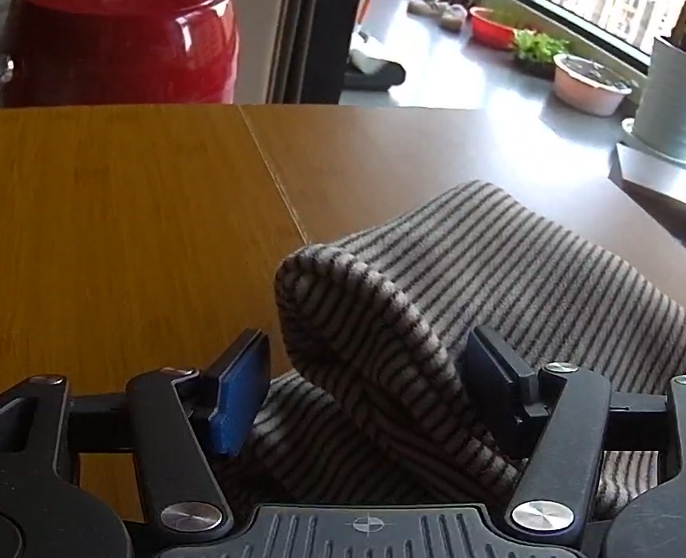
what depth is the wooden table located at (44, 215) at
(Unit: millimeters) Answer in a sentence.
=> The distance from the camera to the wooden table located at (44, 215) is 281 mm.
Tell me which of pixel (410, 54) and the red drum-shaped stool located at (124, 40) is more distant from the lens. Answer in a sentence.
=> Of the pair pixel (410, 54) and the red drum-shaped stool located at (124, 40), the one farther out is pixel (410, 54).
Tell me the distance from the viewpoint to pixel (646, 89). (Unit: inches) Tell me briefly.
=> Pixel (646, 89) is at a depth of 69 in.
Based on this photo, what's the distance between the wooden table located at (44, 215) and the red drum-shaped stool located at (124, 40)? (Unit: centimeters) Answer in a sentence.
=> Going straight from the wooden table located at (44, 215) to the red drum-shaped stool located at (124, 40) covers 26 cm.
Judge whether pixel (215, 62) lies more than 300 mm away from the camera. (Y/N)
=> Y
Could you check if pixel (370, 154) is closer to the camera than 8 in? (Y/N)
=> N
